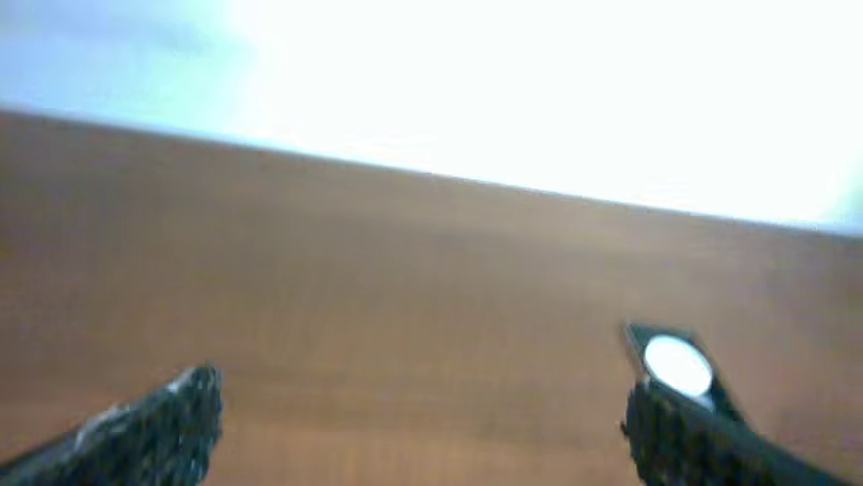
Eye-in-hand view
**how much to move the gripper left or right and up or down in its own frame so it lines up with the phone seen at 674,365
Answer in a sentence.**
Aligning the claw with the phone seen at 674,365 in the end effector's frame takes 22.5 cm right and 20.6 cm down.

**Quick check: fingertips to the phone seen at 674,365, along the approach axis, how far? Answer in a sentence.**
The forward offset of the phone seen at 674,365 from the gripper's fingertips along the tool axis is 24.2 cm.

